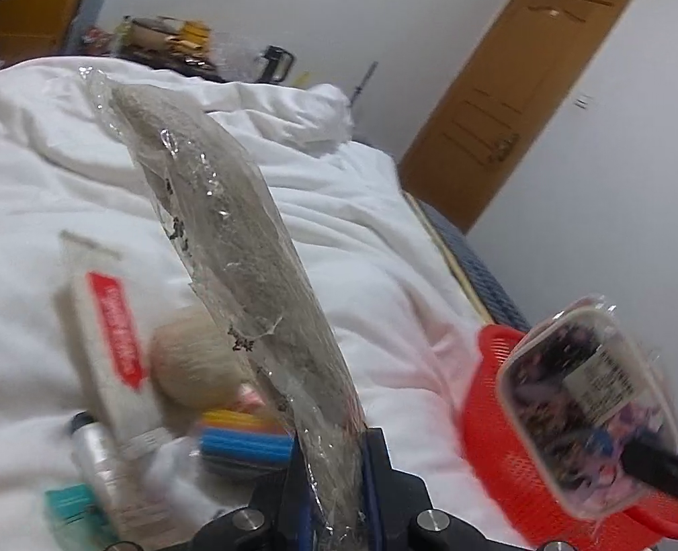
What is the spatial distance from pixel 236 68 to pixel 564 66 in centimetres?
170.7

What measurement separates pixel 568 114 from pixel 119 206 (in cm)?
200.4

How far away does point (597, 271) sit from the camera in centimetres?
140.1

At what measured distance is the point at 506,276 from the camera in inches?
71.88

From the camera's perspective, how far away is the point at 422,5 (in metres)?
2.179

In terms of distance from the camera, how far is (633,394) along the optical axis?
14.2 cm

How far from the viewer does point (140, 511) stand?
158 mm

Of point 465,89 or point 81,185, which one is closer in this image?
point 81,185

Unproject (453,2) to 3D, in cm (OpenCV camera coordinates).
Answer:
(73.6, -181.4, 219.2)

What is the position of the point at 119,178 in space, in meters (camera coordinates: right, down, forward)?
(-0.267, -0.127, 0.448)

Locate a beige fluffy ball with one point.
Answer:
(193, 367)

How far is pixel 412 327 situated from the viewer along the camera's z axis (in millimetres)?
418

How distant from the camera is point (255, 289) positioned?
0.085 meters

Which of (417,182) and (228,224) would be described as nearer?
(228,224)

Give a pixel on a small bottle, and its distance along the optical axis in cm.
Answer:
(99, 461), 16.5 cm

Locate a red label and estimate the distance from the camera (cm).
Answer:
[117,330], 22.3 cm

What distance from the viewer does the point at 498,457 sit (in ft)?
1.003

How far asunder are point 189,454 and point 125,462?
2.22 inches

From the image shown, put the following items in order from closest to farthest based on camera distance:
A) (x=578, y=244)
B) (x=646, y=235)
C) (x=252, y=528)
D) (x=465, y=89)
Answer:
(x=252, y=528)
(x=646, y=235)
(x=578, y=244)
(x=465, y=89)

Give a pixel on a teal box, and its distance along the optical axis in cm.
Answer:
(72, 515), 13.1 cm

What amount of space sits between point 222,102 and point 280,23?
1779 mm
